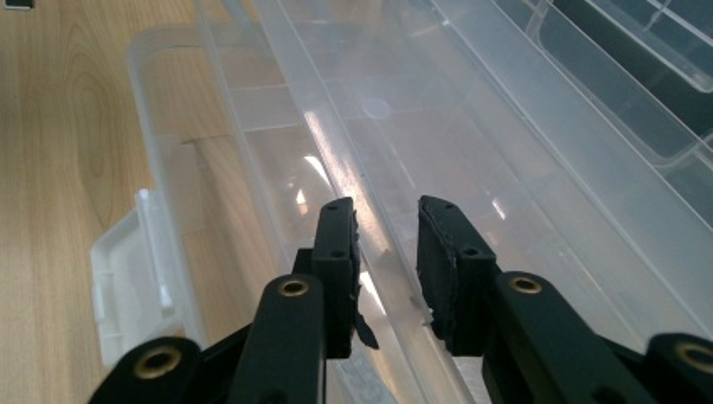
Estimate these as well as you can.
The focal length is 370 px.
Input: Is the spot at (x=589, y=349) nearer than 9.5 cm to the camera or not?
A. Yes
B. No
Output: A.
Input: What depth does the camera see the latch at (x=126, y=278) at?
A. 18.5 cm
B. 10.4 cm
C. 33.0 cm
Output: A.
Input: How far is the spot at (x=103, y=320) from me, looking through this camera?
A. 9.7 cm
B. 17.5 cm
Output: B.
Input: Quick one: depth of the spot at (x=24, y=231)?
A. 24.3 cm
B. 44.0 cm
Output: A.
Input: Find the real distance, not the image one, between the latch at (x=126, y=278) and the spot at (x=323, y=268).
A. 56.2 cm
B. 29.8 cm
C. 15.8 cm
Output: C.
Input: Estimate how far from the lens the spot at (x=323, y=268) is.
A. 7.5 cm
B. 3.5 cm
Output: A.
